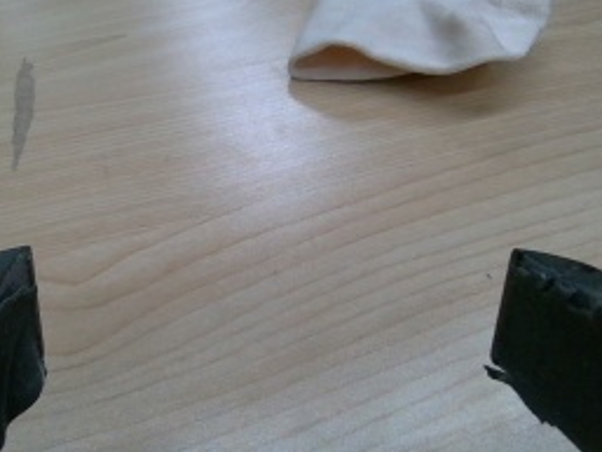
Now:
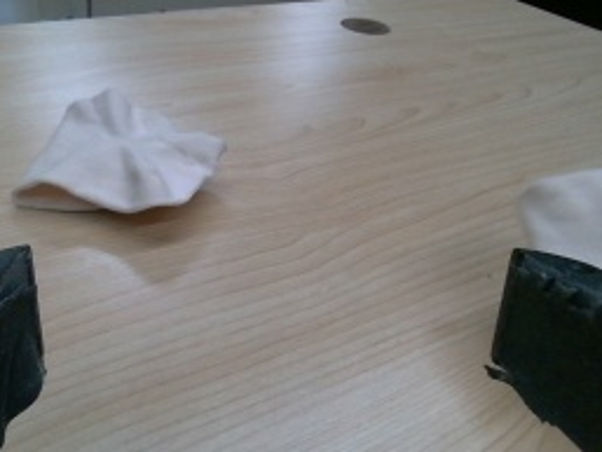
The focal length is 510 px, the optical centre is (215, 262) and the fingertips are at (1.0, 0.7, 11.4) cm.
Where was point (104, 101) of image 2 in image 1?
out of view
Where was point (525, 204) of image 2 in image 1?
out of view
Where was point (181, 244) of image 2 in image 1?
[509, 114]
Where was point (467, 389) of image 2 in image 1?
out of view
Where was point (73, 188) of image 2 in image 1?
[370, 49]
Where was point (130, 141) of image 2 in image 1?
out of view
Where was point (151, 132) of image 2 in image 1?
out of view
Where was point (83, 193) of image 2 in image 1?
[382, 54]
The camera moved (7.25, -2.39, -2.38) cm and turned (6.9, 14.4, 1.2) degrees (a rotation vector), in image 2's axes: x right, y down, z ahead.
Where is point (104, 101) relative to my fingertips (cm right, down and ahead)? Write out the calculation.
Same point in image 1: out of view, so can't triangulate
Estimated depth ≈ 28.0 cm
Right of the camera = (x − centre x) × depth / focal length = (104 − 215) × 28.0 / 510 = -6.1 cm
Down from the camera = (y − centre y) × depth / focal length = (101 − 262) × 28.0 / 510 = -8.8 cm
Offset = (right, down, depth) − fingertips = (-6.1, -8.8, 28.0) − (1.0, 0.7, 11.4) = (-7.1, -9.5, 16.6) cm
If I closed now, would that point be between the fingertips? no
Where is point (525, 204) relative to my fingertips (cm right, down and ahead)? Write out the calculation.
Same point in image 1: out of view, so can't triangulate
Estimated depth ≈ 19.2 cm
Right of the camera = (x − centre x) × depth / focal length = (525 − 215) × 19.2 / 510 = 11.7 cm
Down from the camera = (y − centre y) × depth / focal length = (204 − 262) × 19.2 / 510 = -2.2 cm
Offset = (right, down, depth) − fingertips = (11.7, -2.2, 19.2) − (1.0, 0.7, 11.4) = (10.7, -2.9, 7.8) cm
If I closed now, would that point be between the fingertips? no
